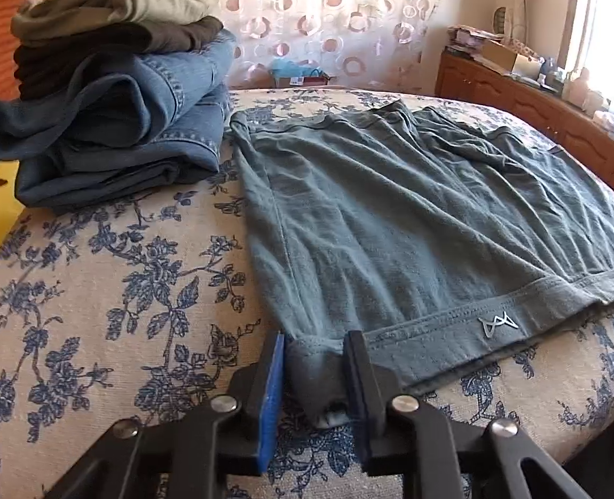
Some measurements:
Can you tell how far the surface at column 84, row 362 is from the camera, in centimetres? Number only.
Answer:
11.7
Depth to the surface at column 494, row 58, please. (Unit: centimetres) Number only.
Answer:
147.7
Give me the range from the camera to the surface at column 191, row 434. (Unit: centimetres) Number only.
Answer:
6.3
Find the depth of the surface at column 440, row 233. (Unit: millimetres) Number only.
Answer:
187
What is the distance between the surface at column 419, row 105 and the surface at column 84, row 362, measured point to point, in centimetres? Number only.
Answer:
47.8
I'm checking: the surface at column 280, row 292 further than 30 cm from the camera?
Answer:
no
